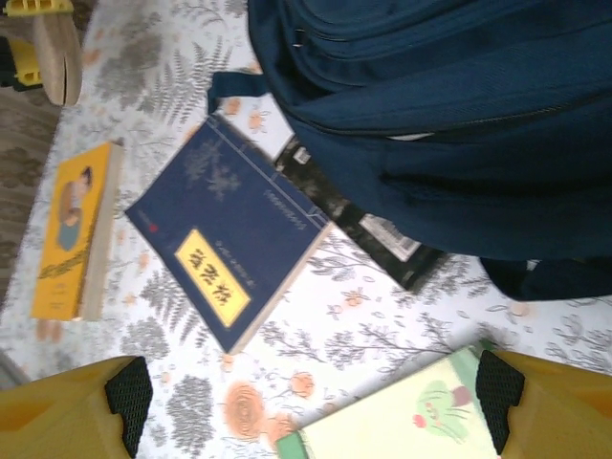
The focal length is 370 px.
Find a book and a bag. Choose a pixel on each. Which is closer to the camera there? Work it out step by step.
Book: at (232, 229), depth ≈ 30.9 cm
Bag: at (455, 117), depth ≈ 13.4 cm
Comparison: 13.4 < 30.9
Closer: bag
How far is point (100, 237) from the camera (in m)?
0.427
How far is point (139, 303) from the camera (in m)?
0.379
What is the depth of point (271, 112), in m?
0.326
